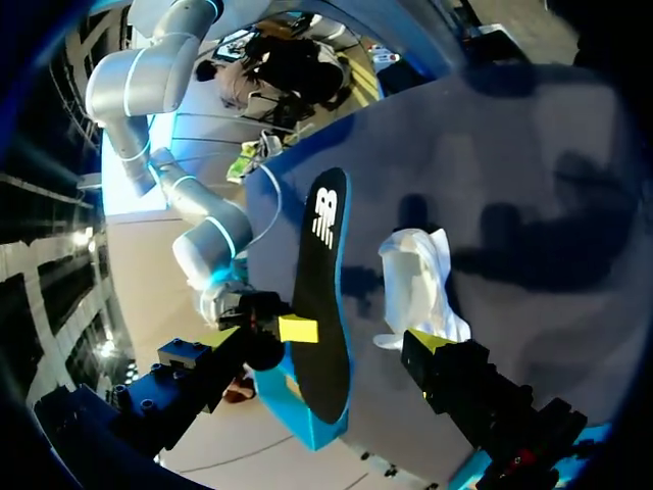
Q: I'm trying to figure out if the spot at pixel x=213, y=137 or the spot at pixel x=238, y=293 is closer to the camera. Which?
A: The spot at pixel x=238, y=293.
Q: Farther one, the spot at pixel x=324, y=119 or the spot at pixel x=366, y=372?
A: The spot at pixel x=324, y=119.
Q: Between the spot at pixel x=383, y=93 and the spot at pixel x=238, y=293, how far is it? Use inches.
A: Roughly 40.4 inches.
